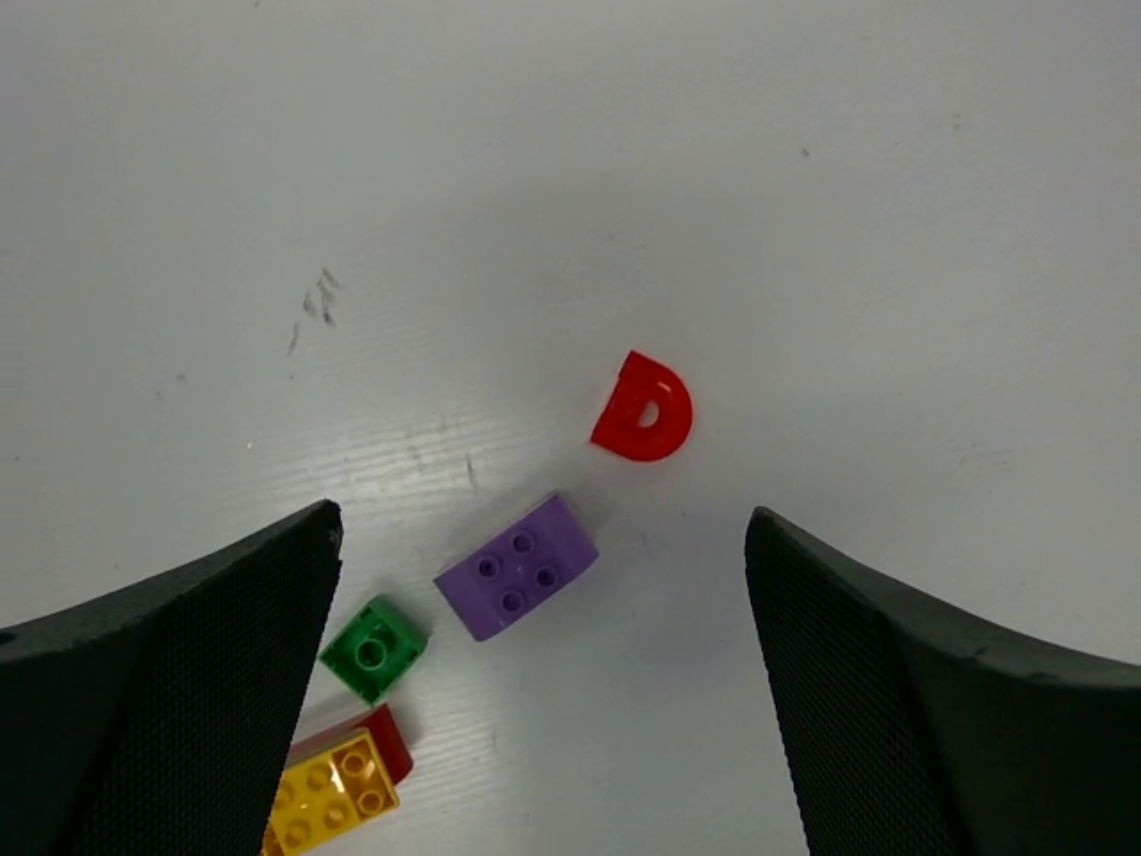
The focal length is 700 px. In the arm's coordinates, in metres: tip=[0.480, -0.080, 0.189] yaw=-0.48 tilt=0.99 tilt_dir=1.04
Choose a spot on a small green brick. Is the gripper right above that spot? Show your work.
Small green brick: pixel (375, 650)
Where the gripper would land: (533, 512)
Offset right in the picture ≈ -0.066 m
Offset up in the picture ≈ -0.059 m
Picture right, in the arm's axes = (cos(yaw), sin(yaw)) = (cos(-0.48), sin(-0.48)) = (0.887, -0.462)
Picture up, in the arm's axes = (-sin(yaw), cos(yaw)) = (0.462, 0.887)
Move = offset right · picture right + offset up · picture up = -0.066 · (0.887, -0.462) + (-0.059) · (0.462, 0.887) = (-0.086, -0.022) m
Goal = tip + move = (0.480, -0.080) + (-0.086, -0.022) = (0.394, -0.102) m
Distance to move = √((-0.086)² + (-0.022)²) = 0.089 m
Lined up (within 0.02 m)? 0.089 ≥ 0.02, so no
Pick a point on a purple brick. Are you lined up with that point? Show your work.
Purple brick: pixel (517, 567)
Where the gripper would land: (533, 512)
Offset right in the picture ≈ -0.005 m
Offset up in the picture ≈ -0.022 m
Picture right, in the arm's axes = (cos(yaw), sin(yaw)) = (cos(-0.48), sin(-0.48)) = (0.887, -0.462)
Picture up, in the arm's axes = (-sin(yaw), cos(yaw)) = (0.462, 0.887)
Move = offset right · picture right + offset up · picture up = -0.005 · (0.887, -0.462) + (-0.022) · (0.462, 0.887) = (-0.015, -0.017) m
Goal = tip + move = (0.480, -0.080) + (-0.015, -0.017) = (0.465, -0.097) m
Distance to move = √((-0.015)² + (-0.017)²) = 0.023 m
Lined up (within 0.02 m)? 0.023 ≥ 0.02, so no
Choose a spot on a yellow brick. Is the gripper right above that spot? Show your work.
Yellow brick: pixel (330, 796)
Where the gripper would land: (533, 512)
Offset right in the picture ≈ -0.078 m
Offset up in the picture ≈ -0.112 m
Picture right, in the arm's axes = (cos(yaw), sin(yaw)) = (cos(-0.48), sin(-0.48)) = (0.887, -0.462)
Picture up, in the arm's axes = (-sin(yaw), cos(yaw)) = (0.462, 0.887)
Move = offset right · picture right + offset up · picture up = -0.078 · (0.887, -0.462) + (-0.112) · (0.462, 0.887) = (-0.121, -0.063) m
Goal = tip + move = (0.480, -0.080) + (-0.121, -0.063) = (0.359, -0.143) m
Distance to move = √((-0.121)² + (-0.063)²) = 0.136 m
Lined up (within 0.02 m)? 0.136 ≥ 0.02, so no
